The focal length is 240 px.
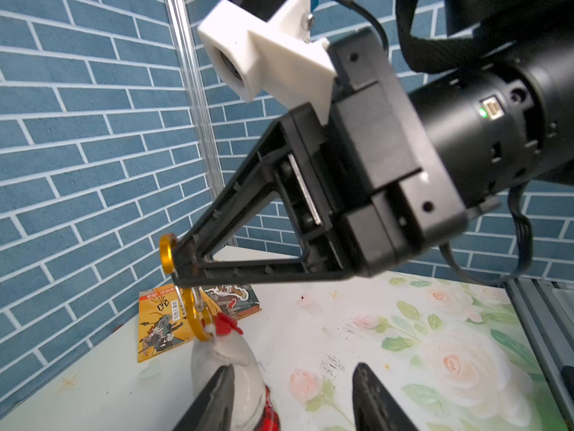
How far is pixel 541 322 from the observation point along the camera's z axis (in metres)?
0.383

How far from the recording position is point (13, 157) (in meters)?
0.383

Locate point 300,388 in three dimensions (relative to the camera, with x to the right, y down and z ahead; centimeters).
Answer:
(1.9, 23.2, 33.1)

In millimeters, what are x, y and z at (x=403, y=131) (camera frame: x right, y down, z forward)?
(37, -24, 77)

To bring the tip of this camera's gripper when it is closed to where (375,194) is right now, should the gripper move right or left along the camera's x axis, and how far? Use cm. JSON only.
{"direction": "right", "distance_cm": 2.6}

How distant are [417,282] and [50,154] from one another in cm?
71.9

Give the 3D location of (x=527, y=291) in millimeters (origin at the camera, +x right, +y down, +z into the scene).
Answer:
(463, 136, 444)

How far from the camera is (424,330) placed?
393mm

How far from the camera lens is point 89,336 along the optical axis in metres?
0.475

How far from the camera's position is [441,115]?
8.9 centimetres

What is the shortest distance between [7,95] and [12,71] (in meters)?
0.035

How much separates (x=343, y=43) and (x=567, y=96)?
0.078 metres

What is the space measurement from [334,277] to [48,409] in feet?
1.702

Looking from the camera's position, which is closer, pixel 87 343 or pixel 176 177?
pixel 87 343

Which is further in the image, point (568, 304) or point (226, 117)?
point (226, 117)

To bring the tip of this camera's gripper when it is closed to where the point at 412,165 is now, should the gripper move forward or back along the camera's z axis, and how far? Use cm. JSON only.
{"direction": "back", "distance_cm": 1.7}

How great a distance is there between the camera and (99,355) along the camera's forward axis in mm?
431

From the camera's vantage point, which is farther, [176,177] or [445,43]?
[176,177]

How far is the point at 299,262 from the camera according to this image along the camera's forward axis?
10.1 centimetres

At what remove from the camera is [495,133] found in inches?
3.39

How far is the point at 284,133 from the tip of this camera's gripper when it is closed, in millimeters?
86

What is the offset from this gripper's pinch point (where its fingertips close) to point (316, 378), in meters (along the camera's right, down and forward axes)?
(0.041, 0.170, 0.251)

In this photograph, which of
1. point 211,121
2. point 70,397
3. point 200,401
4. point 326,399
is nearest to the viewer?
point 200,401

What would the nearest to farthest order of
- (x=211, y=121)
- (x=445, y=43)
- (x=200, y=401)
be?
(x=200, y=401) < (x=445, y=43) < (x=211, y=121)

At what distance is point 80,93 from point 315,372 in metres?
0.603

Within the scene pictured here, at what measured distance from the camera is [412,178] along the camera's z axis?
0.074 m

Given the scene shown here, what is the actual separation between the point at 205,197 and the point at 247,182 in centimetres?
66.8
